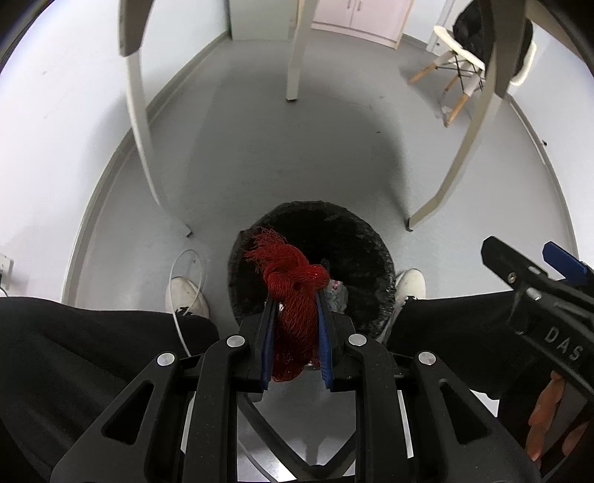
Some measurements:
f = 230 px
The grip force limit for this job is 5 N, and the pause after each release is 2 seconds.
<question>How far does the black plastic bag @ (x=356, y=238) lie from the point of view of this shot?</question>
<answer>0.37 m</answer>
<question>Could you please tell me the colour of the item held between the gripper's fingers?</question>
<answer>Red</answer>
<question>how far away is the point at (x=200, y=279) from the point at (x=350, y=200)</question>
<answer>0.46 m</answer>
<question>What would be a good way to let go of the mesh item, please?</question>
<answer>Open the fingers fully so it doesn't snag</answer>
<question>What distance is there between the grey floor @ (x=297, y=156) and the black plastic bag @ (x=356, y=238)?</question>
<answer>0.41 m</answer>
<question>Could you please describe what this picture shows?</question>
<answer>A black gripper holds a bunched red mesh item above a bin lined with a black bag, on a grey floor between a seated person's feet.</answer>
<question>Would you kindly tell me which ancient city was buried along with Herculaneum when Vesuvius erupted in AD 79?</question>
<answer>Pompeii was buried along with Herculaneum.</answer>
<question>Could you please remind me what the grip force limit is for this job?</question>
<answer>The grip force limit is 5 N.</answer>
